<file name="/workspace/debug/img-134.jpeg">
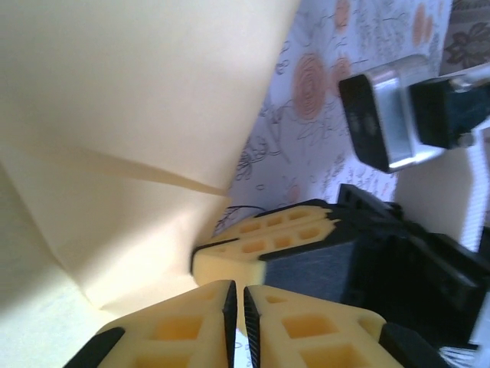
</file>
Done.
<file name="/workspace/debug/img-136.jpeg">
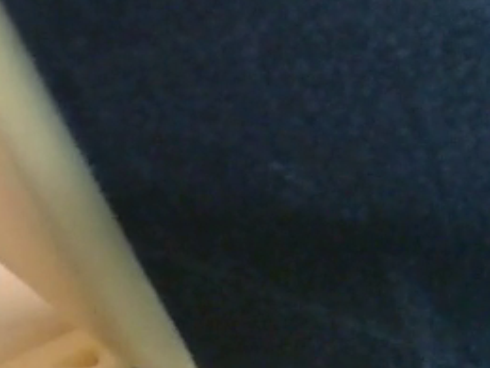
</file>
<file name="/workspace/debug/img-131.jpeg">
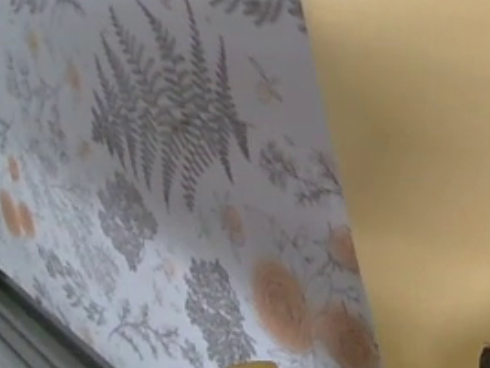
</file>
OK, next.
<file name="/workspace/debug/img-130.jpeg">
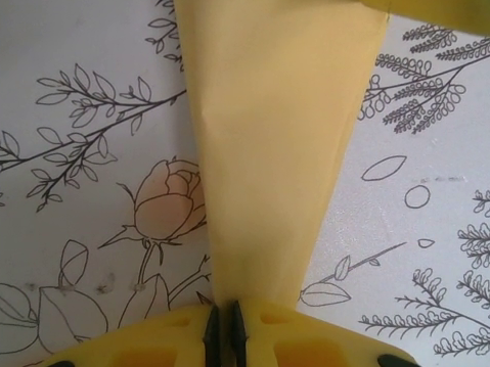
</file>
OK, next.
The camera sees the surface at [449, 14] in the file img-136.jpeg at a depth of 3.8 cm.
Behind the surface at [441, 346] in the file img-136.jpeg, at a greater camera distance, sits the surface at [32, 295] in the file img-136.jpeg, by 4.1 cm.
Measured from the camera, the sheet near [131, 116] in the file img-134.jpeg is 10.0 cm away.
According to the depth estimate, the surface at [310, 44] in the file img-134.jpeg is 16.9 cm from the camera.
